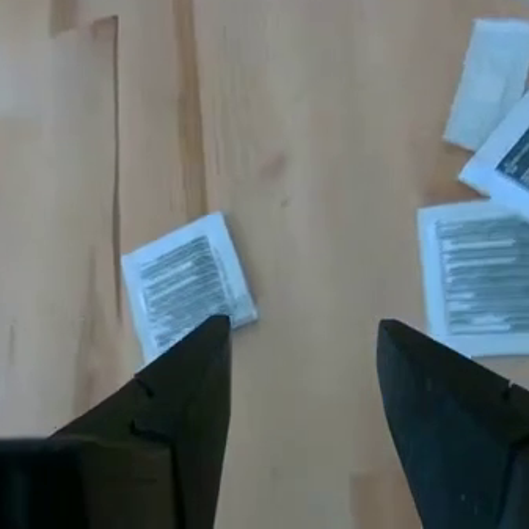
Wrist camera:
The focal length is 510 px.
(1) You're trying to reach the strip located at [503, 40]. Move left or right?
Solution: Right, no doubt.
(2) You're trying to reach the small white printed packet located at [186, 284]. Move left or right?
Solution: Left, no doubt.
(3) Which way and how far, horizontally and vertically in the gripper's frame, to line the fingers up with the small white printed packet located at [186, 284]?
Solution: Shift 4.2 cm to the left and 3.0 cm down.
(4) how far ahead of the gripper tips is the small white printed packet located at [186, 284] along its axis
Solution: Close to 9.8 cm.
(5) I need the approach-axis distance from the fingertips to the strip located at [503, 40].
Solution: The strip located at [503, 40] is 12.5 cm ahead.
